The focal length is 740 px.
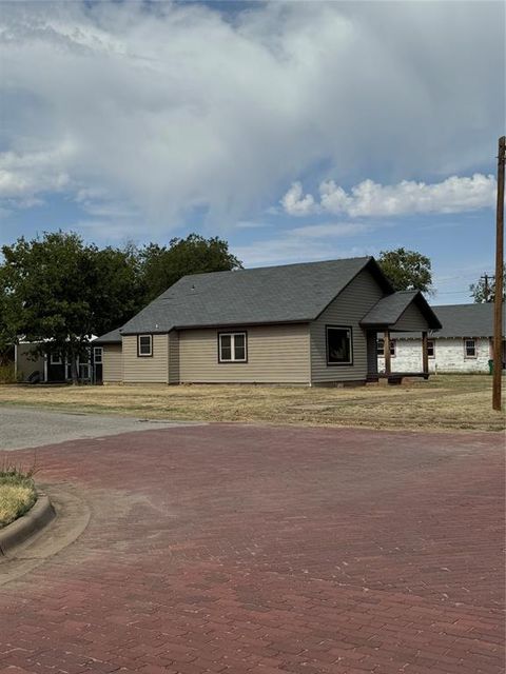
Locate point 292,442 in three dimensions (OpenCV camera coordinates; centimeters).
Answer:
(76, 203, 1407)

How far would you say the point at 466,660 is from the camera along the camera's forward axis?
4.26 metres

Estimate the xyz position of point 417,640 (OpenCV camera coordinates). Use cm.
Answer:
(102, 188, 455)

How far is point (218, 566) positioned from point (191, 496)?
3035mm

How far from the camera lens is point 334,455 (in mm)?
12398

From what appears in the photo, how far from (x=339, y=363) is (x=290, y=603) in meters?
27.9

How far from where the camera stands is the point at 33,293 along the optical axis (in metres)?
39.4

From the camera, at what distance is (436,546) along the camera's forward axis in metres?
6.60

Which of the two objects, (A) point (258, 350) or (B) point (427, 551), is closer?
(B) point (427, 551)

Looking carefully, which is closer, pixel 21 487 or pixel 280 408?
pixel 21 487

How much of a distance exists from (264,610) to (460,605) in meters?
1.37

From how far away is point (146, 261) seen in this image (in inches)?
2635

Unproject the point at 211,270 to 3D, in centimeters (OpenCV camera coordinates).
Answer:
(-317, -510, 5606)

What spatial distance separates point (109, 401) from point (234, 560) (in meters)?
19.7

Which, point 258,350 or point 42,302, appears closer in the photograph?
point 258,350

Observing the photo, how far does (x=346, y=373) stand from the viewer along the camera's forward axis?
109 feet

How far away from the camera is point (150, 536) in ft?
24.0

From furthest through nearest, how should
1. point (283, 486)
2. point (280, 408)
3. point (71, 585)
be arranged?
point (280, 408), point (283, 486), point (71, 585)

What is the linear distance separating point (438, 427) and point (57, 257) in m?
29.2

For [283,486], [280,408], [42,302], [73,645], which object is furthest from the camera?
[42,302]

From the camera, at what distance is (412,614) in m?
4.98

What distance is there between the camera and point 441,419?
16953 mm

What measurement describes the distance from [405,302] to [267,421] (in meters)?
18.0
